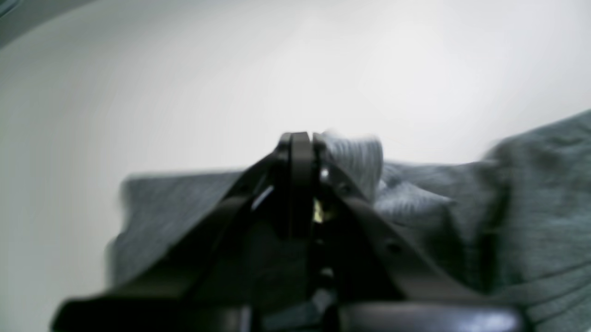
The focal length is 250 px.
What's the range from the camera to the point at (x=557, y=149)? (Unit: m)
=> 0.226
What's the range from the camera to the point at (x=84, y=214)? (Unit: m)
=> 0.255
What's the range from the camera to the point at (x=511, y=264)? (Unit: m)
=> 0.197
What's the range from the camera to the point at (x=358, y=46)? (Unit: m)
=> 0.290
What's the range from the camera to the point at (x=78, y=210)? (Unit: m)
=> 0.258
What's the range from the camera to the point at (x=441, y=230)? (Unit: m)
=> 0.206
